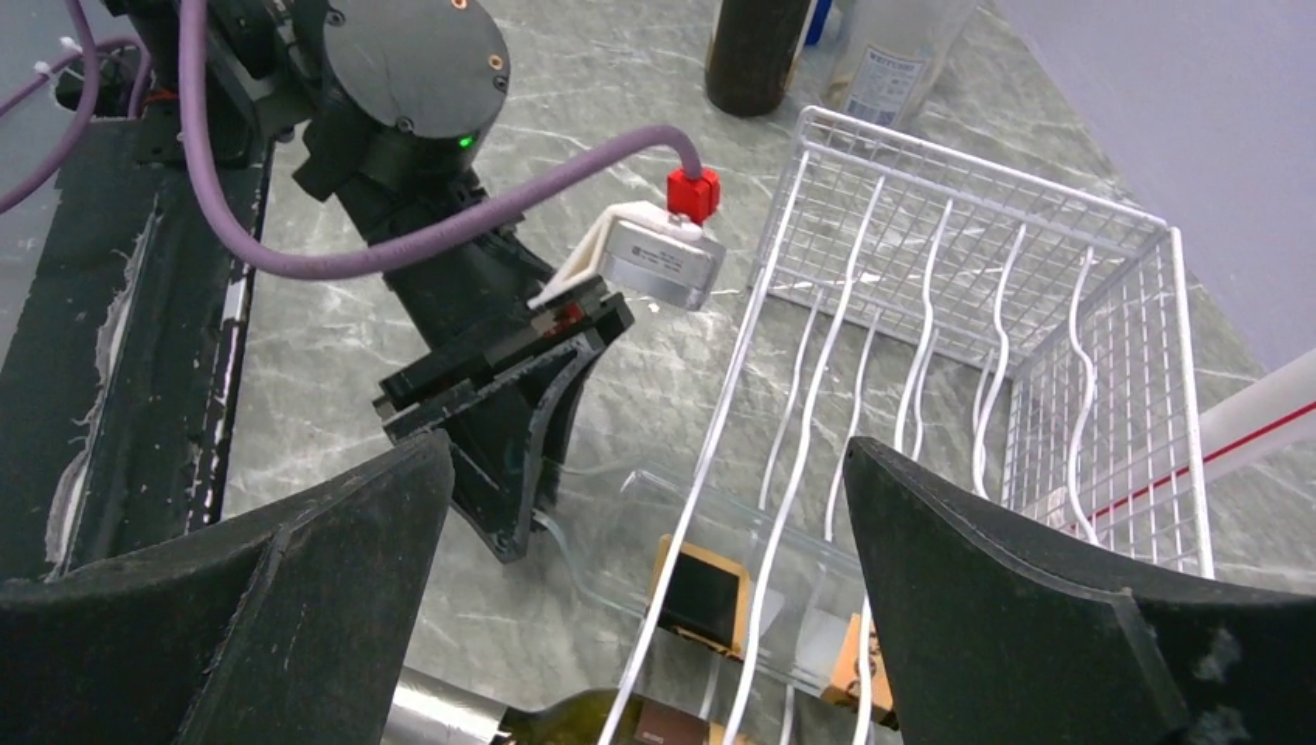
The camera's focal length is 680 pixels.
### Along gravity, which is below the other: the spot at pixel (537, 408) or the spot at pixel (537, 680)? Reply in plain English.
The one that's lower is the spot at pixel (537, 680).

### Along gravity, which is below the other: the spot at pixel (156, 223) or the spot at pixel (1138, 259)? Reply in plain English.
Of the spot at pixel (156, 223) and the spot at pixel (1138, 259), the spot at pixel (156, 223) is lower.

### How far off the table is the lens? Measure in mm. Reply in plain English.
The lens's height over the table is 368 mm.

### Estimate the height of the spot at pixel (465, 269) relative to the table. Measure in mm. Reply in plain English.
Measured up from the table, the spot at pixel (465, 269) is at 145 mm.

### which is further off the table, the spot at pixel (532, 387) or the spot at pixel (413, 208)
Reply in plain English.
The one that's higher is the spot at pixel (413, 208).

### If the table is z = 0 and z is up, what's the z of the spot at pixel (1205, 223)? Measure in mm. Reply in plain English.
The spot at pixel (1205, 223) is 30 mm above the table.

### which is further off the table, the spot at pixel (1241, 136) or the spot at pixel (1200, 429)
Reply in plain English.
The one that's higher is the spot at pixel (1200, 429).

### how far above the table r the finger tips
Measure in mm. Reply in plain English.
The tool tip's height over the table is 231 mm.

